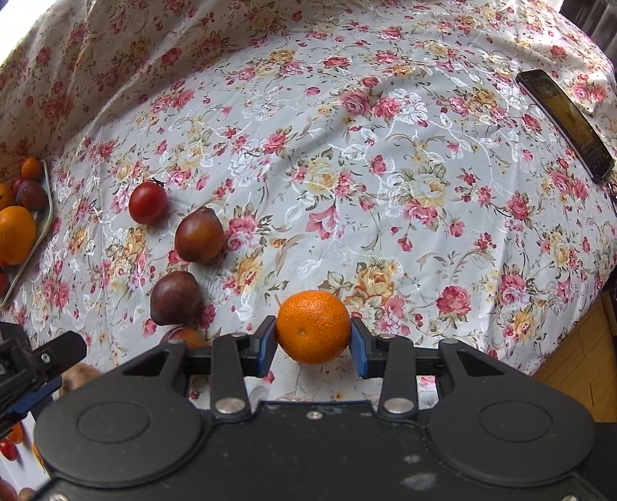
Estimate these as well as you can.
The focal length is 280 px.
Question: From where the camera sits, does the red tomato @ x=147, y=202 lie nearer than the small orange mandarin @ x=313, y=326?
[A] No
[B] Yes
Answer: [A]

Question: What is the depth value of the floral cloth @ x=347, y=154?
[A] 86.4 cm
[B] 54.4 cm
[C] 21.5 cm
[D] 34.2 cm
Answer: [C]

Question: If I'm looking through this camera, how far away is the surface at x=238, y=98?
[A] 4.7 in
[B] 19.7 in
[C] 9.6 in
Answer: [C]

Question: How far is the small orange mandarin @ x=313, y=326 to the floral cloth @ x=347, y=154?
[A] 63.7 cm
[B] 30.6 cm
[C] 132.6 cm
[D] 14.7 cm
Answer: [D]

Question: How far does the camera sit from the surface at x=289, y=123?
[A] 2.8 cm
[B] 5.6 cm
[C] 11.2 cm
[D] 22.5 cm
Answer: [D]

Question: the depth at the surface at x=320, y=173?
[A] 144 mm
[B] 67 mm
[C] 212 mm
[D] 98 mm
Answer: [C]

